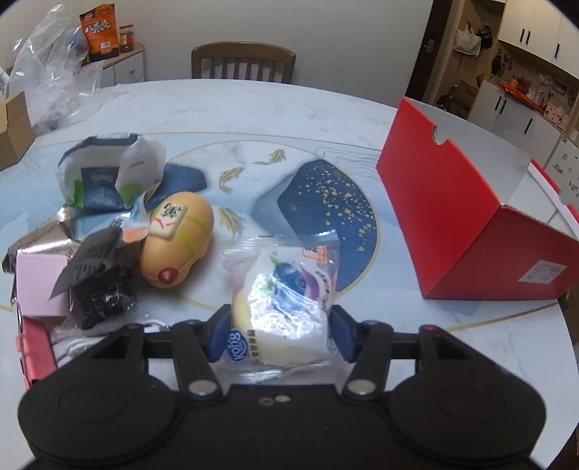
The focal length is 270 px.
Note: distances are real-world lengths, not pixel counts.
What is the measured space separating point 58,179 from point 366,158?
14.71 inches

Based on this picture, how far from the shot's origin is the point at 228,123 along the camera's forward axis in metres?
0.37

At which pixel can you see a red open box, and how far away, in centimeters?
(467,224), 16.0 centimeters

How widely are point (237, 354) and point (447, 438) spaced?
99 millimetres

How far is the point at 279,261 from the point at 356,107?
0.51 metres

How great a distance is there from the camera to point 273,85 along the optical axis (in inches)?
21.12

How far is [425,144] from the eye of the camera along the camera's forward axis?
0.22 meters

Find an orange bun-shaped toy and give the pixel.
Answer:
(177, 242)

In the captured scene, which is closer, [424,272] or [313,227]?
[424,272]

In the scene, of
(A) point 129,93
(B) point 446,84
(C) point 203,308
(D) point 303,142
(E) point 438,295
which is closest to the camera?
(C) point 203,308

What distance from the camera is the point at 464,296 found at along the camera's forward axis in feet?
0.67

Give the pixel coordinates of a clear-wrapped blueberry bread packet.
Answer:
(286, 300)

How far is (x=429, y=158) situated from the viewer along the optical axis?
0.21 metres

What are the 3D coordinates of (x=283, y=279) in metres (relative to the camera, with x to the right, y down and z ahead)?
(0.000, 0.016, 0.131)

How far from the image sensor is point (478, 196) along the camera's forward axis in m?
0.15

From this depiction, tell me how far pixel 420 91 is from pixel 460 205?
10.661 feet

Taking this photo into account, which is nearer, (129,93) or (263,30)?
(129,93)

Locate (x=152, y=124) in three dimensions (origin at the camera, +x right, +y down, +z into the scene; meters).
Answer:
(-0.203, -0.190, 0.352)

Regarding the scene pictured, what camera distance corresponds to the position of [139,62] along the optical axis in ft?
2.83

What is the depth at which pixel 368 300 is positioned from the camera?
0.659ft
